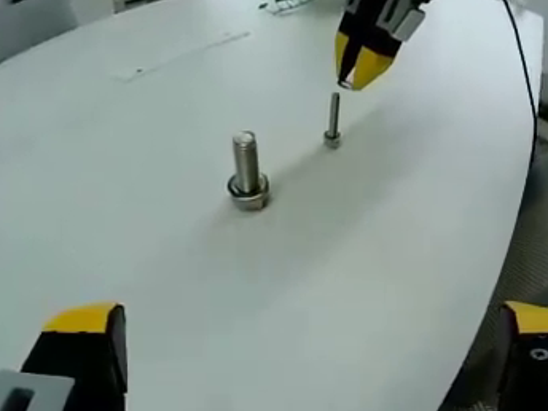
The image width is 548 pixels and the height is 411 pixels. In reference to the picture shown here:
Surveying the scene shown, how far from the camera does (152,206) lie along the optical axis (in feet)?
0.989

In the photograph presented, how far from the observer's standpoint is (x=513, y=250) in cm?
26.6

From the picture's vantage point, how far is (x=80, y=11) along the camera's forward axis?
5.356 ft

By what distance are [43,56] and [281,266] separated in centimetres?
82.8

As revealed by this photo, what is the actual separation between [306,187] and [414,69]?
14.92 inches

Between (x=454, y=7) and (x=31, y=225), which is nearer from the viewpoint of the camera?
(x=31, y=225)

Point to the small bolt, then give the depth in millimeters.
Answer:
(332,115), 340 millimeters

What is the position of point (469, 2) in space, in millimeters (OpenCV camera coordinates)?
(909, -934, 1178)

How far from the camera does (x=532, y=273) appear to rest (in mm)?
227

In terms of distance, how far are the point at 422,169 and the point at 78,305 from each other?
1.141 ft

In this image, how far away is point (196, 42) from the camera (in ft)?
2.032

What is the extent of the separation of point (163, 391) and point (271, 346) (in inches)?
3.08

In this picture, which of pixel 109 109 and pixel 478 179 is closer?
pixel 478 179

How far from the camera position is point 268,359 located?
0.204 m

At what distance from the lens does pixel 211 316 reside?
0.743ft

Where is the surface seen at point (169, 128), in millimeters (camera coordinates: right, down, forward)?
(-129, -92, 394)

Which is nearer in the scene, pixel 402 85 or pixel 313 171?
pixel 313 171

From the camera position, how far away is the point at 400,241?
26.8 cm
